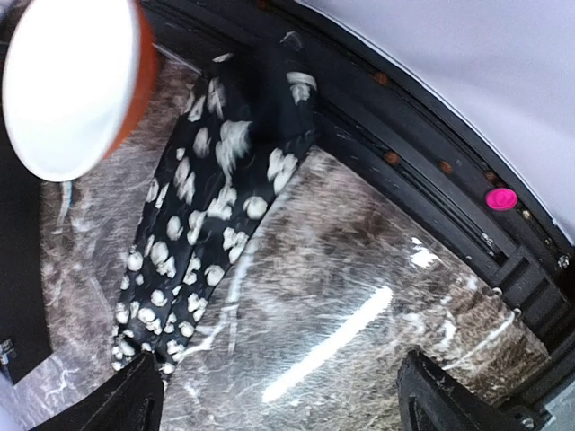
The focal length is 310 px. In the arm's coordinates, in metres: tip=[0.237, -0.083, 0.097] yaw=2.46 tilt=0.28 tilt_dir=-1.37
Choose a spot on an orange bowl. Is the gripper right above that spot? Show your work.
Orange bowl: at (73, 81)
Where the gripper would land: (313, 266)
Offset right in the image ≈ -0.125 m
Offset up in the image ≈ 0.113 m
Image right, in the arm's axes = (cos(yaw), sin(yaw)) = (cos(2.46), sin(2.46)) = (-0.777, 0.630)
Image up, in the arm's axes = (-sin(yaw), cos(yaw)) = (-0.630, -0.777)
Move = offset right × image right + offset up × image up = -0.125 × (-0.777, 0.630) + 0.113 × (-0.630, -0.777) = (0.026, -0.167) m
Goal = tip + move = (0.237, -0.083) + (0.026, -0.167) = (0.263, -0.250) m
Length of the move = √(0.026² + (-0.167)²) = 0.169 m
Lined up (within 0.02 m)? 0.169 ≥ 0.02, so no
